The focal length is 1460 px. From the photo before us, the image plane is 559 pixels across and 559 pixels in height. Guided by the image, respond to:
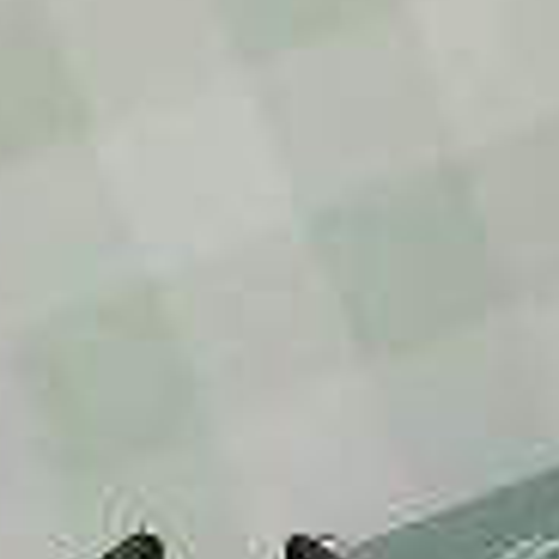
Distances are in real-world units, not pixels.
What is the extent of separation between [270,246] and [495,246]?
54 millimetres

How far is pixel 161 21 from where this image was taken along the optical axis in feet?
1.162

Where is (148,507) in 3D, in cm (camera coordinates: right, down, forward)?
(-3.2, 5.5, 35.2)

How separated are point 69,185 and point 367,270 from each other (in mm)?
75

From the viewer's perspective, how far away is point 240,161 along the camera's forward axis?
35.3 centimetres

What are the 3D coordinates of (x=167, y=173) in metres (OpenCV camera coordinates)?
(-0.027, -0.026, 0.354)

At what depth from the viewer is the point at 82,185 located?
355 millimetres

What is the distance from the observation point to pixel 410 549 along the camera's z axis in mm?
349

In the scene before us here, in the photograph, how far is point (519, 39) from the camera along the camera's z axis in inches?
13.82

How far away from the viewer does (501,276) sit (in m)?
0.350

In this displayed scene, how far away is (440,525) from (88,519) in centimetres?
8.5

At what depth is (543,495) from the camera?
34.9cm

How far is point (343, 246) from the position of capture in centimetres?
35.2

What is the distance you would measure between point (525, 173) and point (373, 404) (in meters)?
0.066

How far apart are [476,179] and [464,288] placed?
0.086 feet

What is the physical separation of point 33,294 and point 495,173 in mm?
115

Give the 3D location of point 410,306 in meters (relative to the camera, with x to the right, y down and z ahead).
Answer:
(0.031, 0.007, 0.351)

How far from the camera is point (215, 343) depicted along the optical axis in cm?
35.3
